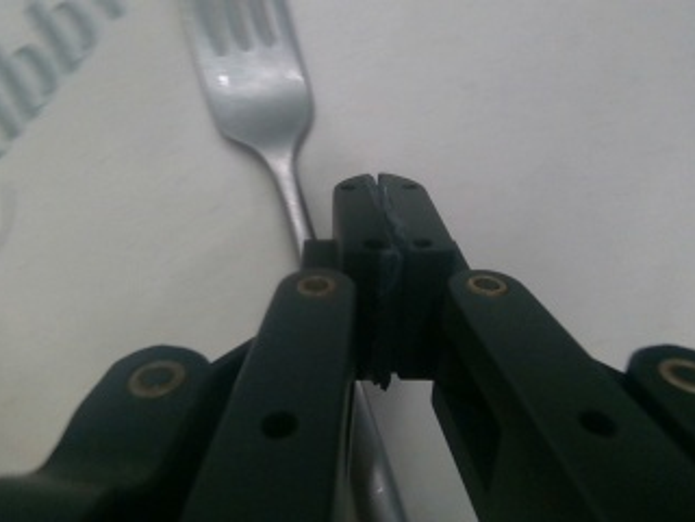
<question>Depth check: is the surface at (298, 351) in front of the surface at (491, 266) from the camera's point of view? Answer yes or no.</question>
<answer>Yes</answer>
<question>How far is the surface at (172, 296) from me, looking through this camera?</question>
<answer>About 10.6cm</answer>
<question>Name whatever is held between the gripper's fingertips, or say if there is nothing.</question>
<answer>Nothing visible</answer>
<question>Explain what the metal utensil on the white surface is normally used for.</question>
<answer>It is normally used for picking up and eating food.</answer>
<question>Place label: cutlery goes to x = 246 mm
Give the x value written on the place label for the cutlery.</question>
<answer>The label gives an x value of 246 mm.</answer>
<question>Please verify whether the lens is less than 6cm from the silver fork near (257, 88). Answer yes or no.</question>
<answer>No</answer>
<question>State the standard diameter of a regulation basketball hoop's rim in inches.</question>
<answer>A regulation basketball rim is 18 inches in diameter.</answer>
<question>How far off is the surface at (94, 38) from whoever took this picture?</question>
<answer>About 10.8cm</answer>
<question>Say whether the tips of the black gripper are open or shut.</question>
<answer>The tips of the gripper are shut.</answer>
